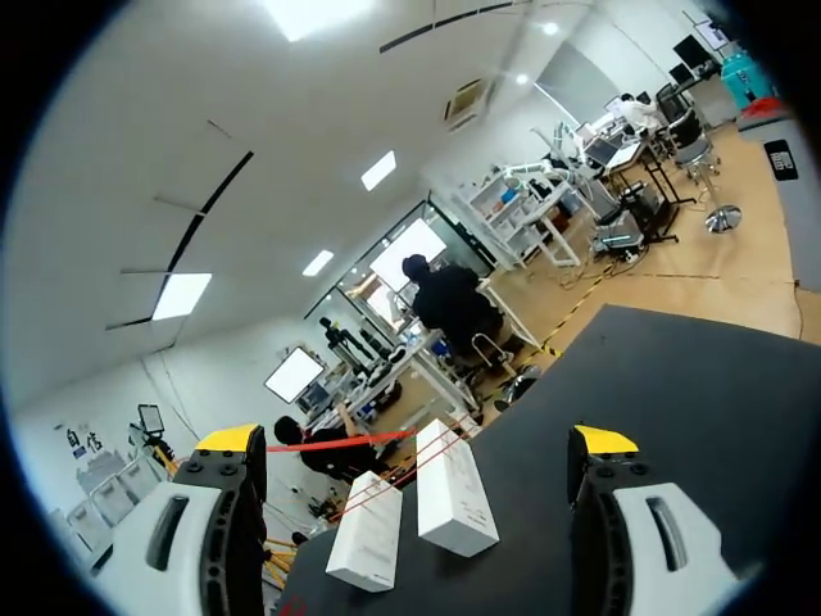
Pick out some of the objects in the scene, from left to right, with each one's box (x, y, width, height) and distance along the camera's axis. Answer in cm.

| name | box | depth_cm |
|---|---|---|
| computer monitor | [296, 382, 34, 31] | 255.6 |
| ceiling light panel | [303, 250, 31, 27] | 460.0 |
| white desk | [312, 330, 168, 100] | 209.3 |
| ceiling light panel | [362, 150, 34, 41] | 346.4 |
| white cardboard box | [416, 420, 83, 137] | 28.2 |
| computer monitor | [585, 139, 33, 28] | 148.1 |

